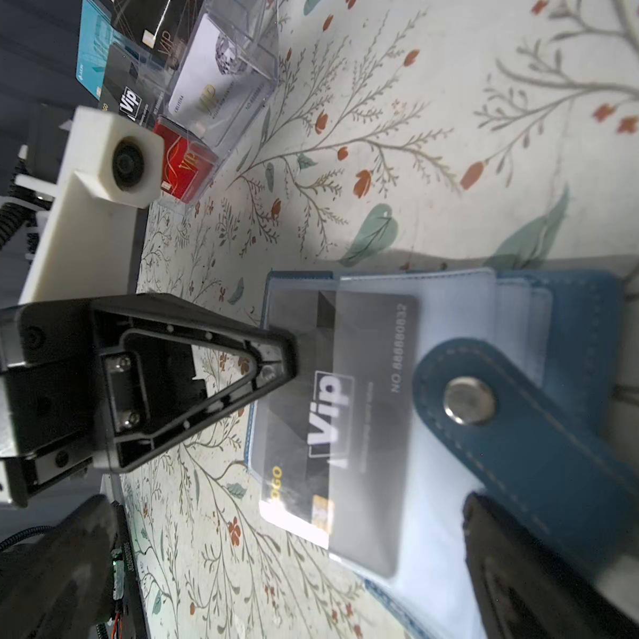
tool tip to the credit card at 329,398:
4 cm.
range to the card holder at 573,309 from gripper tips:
8 cm.
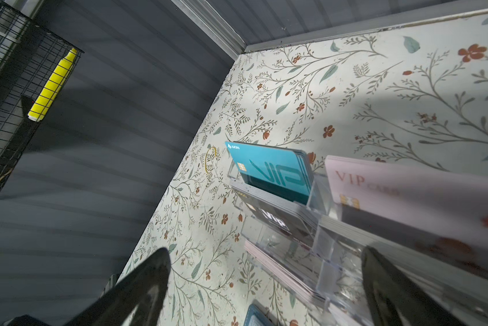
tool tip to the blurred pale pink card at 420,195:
7 cm.
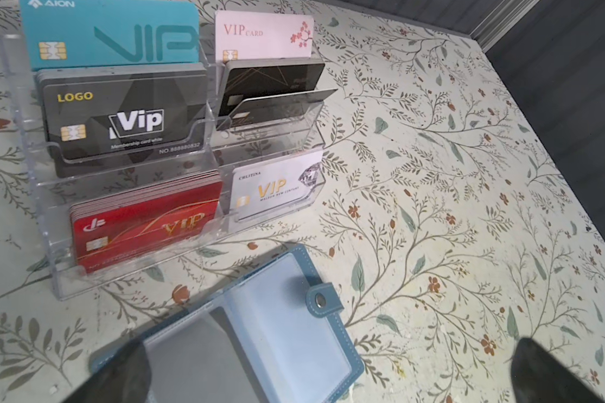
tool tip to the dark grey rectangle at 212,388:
17 cm.
